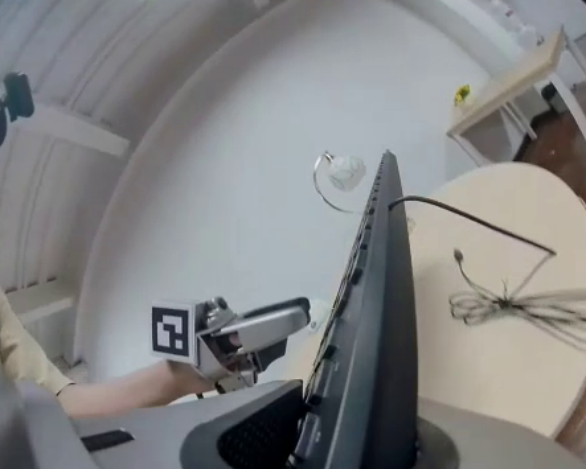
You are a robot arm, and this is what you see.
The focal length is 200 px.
In this picture, how far from the camera is the spot at pixel x=212, y=272?
[a] 0.9 meters
[b] 1.4 meters
[c] 0.6 meters
[b]

In this picture, how far from the camera is the spot at pixel x=163, y=293?
[a] 1.4 meters
[b] 3.1 meters
[c] 6.8 meters
[d] 14.9 meters
[a]

In this picture, how far from the camera is the spot at pixel x=191, y=254?
[a] 0.9 meters
[b] 1.4 meters
[c] 0.6 meters
[d] 2.2 meters
[b]

In this picture, how far from the camera is the spot at pixel x=375, y=118?
[a] 1.4 meters
[b] 2.9 meters
[a]

In this picture, how far from the camera is the spot at pixel x=427, y=152?
[a] 1.3 meters
[b] 0.6 meters
[a]

